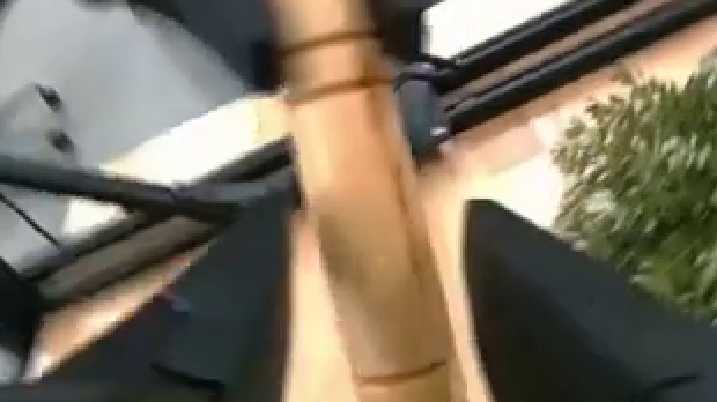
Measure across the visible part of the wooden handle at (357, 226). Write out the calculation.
True size ≈ 1.5 cm
Edges: (319, 236), (422, 211)
Size in the image = √((422 - 319)² + (236 - 211)²) = 106 px
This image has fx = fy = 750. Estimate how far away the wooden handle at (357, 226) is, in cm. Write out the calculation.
Distance from the camera = focal length × true size / size in the image = 750 × 1.5 / 106 = 10.6 cm
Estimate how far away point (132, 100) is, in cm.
255.8
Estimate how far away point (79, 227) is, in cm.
73.1
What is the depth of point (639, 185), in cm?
34.0
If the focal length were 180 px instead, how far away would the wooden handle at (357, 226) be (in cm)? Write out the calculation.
Distance from the camera = focal length × true size / size in the image = 180 × 1.5 / 106 = 2.5 cm
